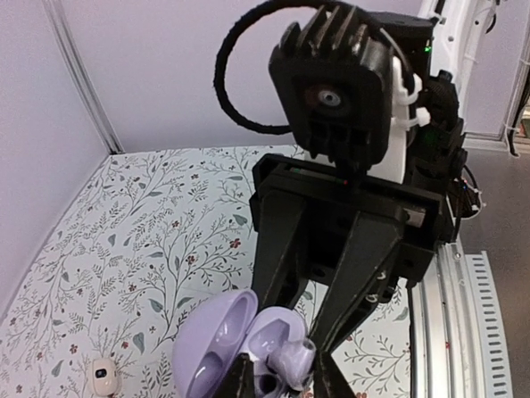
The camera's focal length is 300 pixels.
Q: Is the metal rail at pixel (464, 339) sitting left or right of the small white rounded case at pixel (104, 377) in the photo?
A: right
Q: If the gripper moves 20 cm straight forward, do its fingertips overshoot the position level with the small white rounded case at pixel (104, 377)? True or false?
A: true
Q: Which vertical image direction gets the gripper lined up with the small white rounded case at pixel (104, 377)?
A: down
